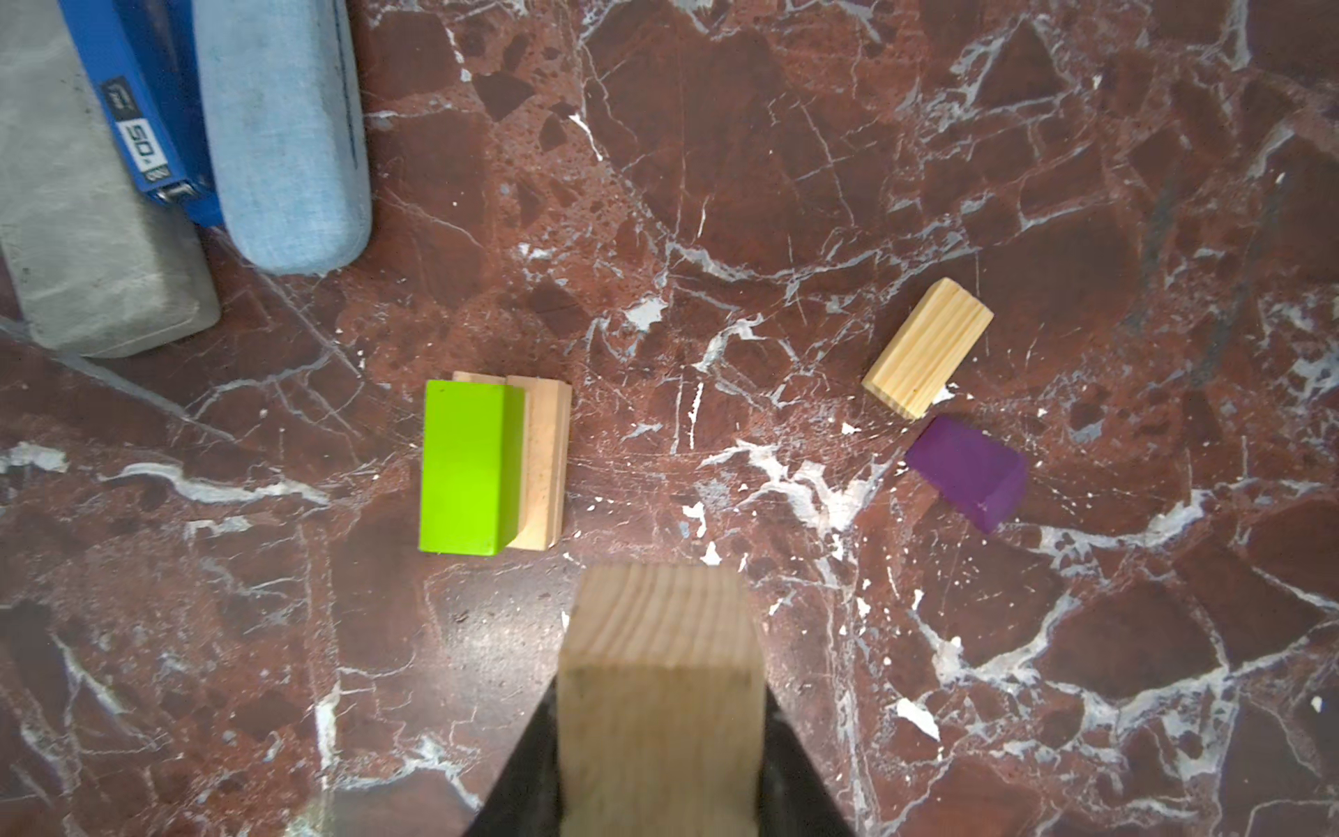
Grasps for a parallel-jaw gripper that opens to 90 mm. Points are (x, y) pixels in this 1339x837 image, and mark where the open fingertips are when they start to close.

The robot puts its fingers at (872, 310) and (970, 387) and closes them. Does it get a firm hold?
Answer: Yes

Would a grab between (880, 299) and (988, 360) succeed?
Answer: Yes

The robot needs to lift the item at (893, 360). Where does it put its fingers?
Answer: [[877, 317], [961, 384]]

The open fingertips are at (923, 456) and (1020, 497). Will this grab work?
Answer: No

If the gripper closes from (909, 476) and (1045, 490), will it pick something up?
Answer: No

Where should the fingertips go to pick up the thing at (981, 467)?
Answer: [[936, 518], [1007, 435]]

